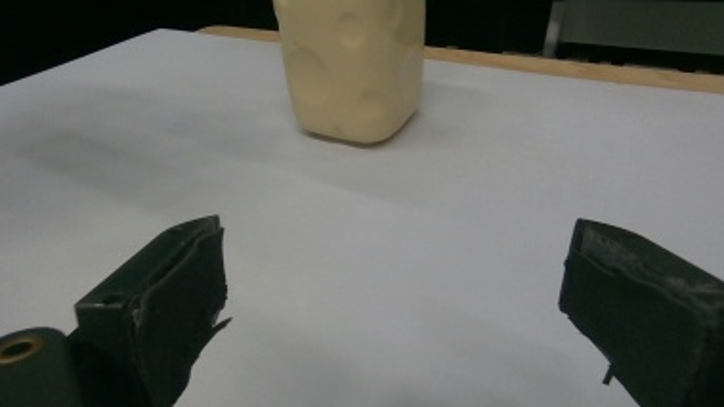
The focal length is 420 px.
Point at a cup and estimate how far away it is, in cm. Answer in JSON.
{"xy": [352, 62], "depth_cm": 25.4}
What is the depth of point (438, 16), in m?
1.685
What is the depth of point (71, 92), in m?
0.440
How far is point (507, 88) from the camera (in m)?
0.357
